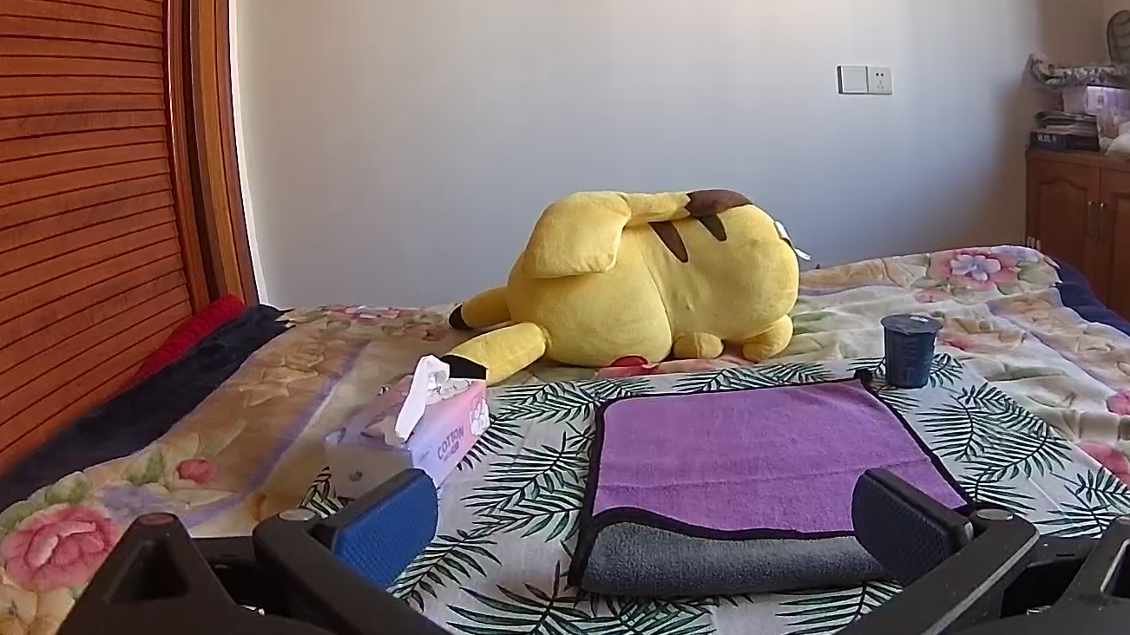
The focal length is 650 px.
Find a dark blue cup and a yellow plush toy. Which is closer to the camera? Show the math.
Dark blue cup: pixel (911, 352), depth ≈ 64.1 cm
Yellow plush toy: pixel (650, 278), depth ≈ 82.1 cm
Depths: 64.1 < 82.1
Answer: dark blue cup
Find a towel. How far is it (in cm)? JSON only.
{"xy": [755, 457], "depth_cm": 52.7}
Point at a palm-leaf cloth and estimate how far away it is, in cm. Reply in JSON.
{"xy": [522, 481], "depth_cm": 51.6}
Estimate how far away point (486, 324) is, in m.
0.959
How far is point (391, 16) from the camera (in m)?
1.615
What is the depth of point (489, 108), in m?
1.714
